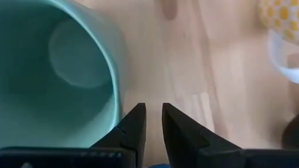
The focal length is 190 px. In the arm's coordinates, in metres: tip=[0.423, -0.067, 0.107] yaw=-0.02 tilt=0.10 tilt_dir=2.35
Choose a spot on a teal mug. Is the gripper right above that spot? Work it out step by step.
Teal mug: pixel (35, 67)
Where the gripper would land: (155, 70)
Gap right in the image ≈ -0.117 m
Gap up in the image ≈ 0.011 m
Image right, in the arm's axes = (cos(yaw), sin(yaw)) = (cos(-0.02), sin(-0.02)) = (1.000, -0.020)
Image up, in the arm's axes = (-sin(yaw), cos(yaw)) = (0.020, 1.000)
Move = gap right · image right + gap up · image up = -0.117 · (1.000, -0.020) + 0.011 · (0.020, 1.000) = (-0.117, 0.013) m
New position = tip + move = (0.423, -0.067) + (-0.117, 0.013) = (0.306, -0.054) m
Length of the move = √((-0.117)² + 0.013²) = 0.118 m
Lined up (within 0.02 m)? 0.118 ≥ 0.02, so no
